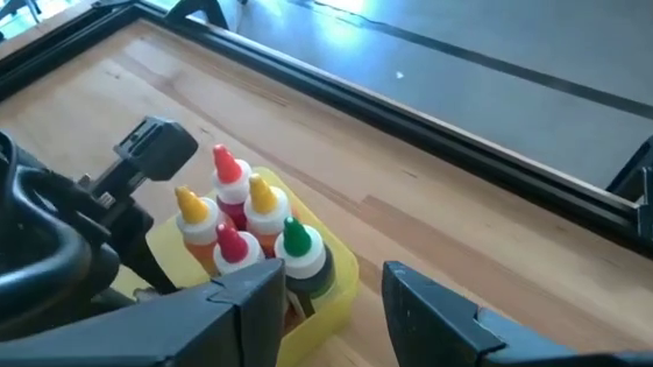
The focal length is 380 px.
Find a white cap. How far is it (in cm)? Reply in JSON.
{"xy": [232, 192], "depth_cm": 24.1}
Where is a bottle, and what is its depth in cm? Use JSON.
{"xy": [302, 248], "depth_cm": 21.3}
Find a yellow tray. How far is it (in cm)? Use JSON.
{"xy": [304, 338], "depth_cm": 25.0}
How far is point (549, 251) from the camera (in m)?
0.286
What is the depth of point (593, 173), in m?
1.277
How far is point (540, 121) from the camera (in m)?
1.446
